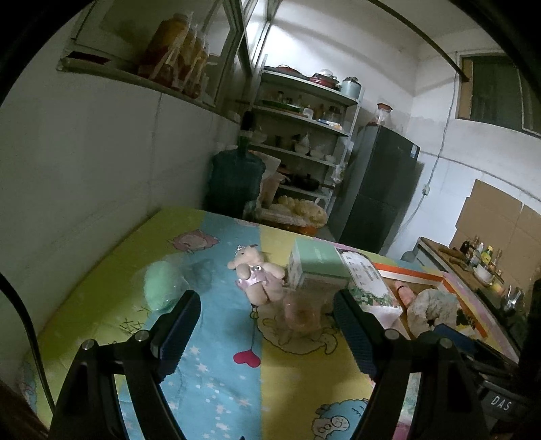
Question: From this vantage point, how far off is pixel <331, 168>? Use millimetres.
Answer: It's about 2053 millimetres away.

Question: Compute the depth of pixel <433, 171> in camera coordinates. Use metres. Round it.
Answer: The camera is 1.57 metres from pixel <433, 171>.

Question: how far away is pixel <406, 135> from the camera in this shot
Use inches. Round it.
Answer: The camera is 79 inches from pixel <406, 135>.

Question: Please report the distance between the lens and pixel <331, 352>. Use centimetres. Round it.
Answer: I'd say 21 centimetres.

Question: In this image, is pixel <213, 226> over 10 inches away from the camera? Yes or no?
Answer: yes

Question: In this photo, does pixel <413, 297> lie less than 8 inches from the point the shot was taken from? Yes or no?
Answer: no

